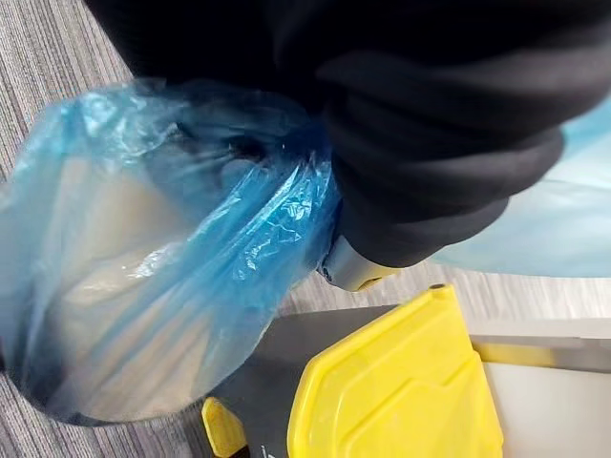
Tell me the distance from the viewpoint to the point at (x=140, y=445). Its depth is about 52.9 cm.
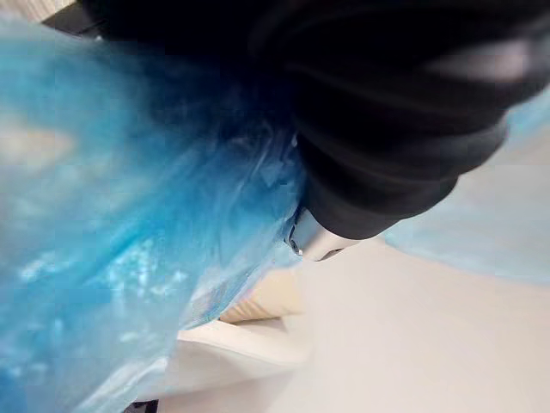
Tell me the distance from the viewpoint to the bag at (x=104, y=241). Its depth is about 6.0 cm.
